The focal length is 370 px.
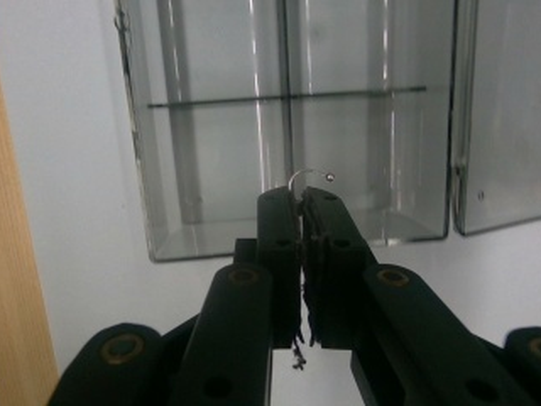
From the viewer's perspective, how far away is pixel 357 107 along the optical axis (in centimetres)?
18.1

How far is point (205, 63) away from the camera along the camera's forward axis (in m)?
0.172

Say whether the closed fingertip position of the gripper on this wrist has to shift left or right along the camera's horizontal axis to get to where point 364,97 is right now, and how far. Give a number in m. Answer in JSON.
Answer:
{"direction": "right", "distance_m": 0.040}

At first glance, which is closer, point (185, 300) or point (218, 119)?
point (218, 119)

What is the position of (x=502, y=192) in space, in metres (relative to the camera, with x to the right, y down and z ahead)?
(0.124, -0.006, 0.199)

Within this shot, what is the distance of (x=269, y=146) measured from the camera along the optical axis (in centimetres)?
18.3

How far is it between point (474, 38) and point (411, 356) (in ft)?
0.580

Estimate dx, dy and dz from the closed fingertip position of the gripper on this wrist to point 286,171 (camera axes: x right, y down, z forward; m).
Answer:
(0.002, -0.022, 0.074)

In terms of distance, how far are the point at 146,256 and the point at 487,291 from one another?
7.60 inches

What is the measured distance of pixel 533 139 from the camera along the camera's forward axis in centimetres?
19.3

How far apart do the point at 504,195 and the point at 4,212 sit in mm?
276

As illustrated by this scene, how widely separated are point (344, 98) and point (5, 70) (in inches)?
6.34

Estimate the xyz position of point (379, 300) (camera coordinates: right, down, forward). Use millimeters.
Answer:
(19, 17, 65)

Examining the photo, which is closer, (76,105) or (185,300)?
(76,105)

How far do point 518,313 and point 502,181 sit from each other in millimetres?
82

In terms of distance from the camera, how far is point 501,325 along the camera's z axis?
219mm

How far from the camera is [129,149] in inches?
7.13

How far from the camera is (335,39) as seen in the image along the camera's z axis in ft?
0.569

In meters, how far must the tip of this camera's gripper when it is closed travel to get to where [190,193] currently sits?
0.087

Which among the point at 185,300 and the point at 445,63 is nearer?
the point at 445,63

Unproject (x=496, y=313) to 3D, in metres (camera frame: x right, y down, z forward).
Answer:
(0.131, 0.065, 0.217)

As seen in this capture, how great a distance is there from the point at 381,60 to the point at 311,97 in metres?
0.037

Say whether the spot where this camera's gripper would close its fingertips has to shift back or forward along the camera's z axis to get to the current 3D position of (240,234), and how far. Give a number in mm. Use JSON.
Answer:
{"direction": "forward", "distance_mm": 79}

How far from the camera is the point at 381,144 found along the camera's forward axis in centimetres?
18.6

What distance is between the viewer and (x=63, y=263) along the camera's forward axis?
19.1 centimetres
